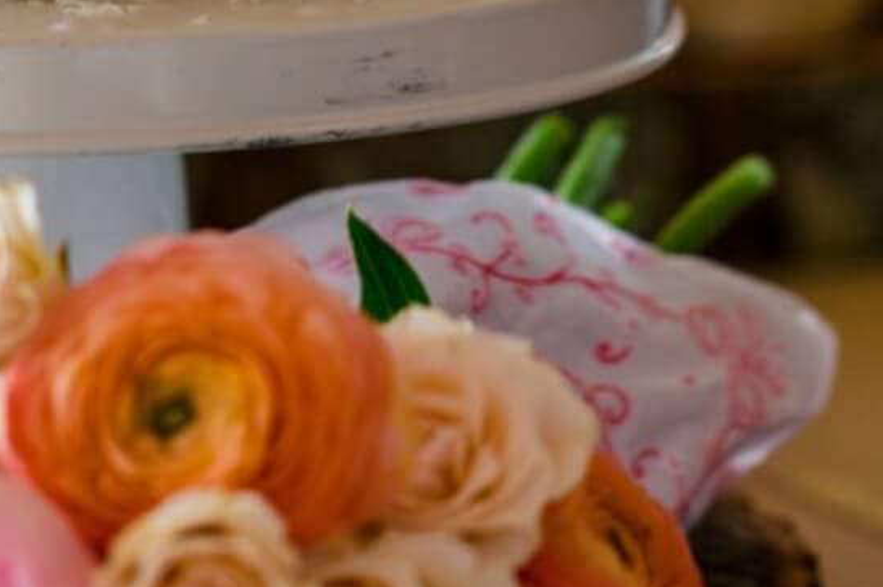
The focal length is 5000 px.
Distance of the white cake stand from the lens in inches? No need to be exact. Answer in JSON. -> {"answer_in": 41}
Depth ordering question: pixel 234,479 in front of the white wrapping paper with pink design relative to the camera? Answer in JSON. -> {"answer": true}
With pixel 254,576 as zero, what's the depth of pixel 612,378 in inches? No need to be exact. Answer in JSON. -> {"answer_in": 9}
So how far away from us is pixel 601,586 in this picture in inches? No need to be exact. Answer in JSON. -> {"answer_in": 38}
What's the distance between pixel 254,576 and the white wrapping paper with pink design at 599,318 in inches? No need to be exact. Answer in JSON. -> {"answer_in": 10}
